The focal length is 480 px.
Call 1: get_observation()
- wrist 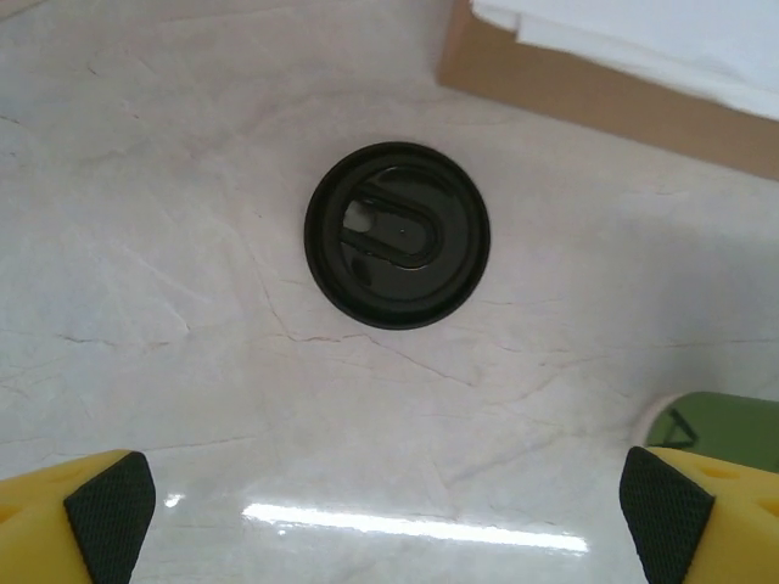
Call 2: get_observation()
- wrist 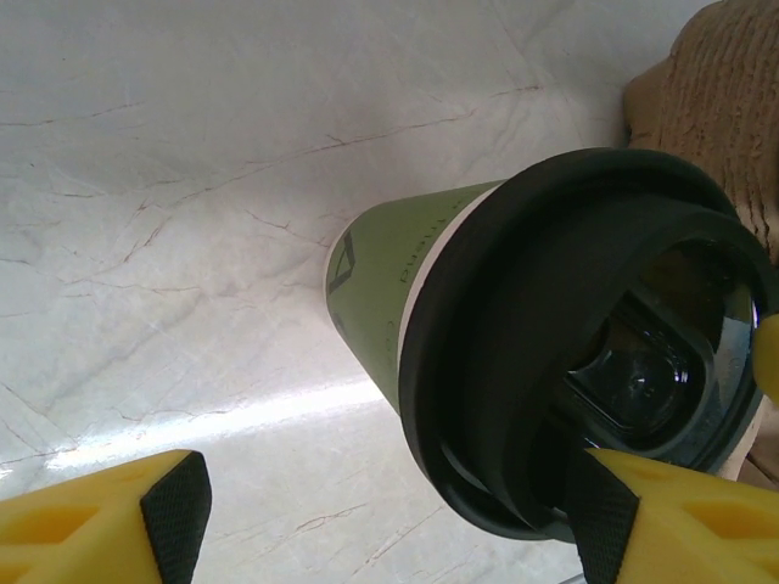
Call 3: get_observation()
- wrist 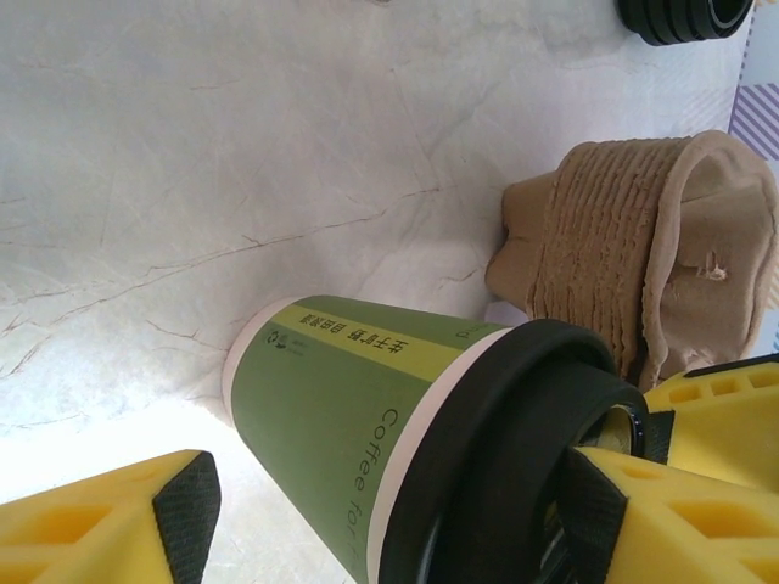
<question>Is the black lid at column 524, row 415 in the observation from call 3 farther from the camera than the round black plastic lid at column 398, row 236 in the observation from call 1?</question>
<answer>No</answer>
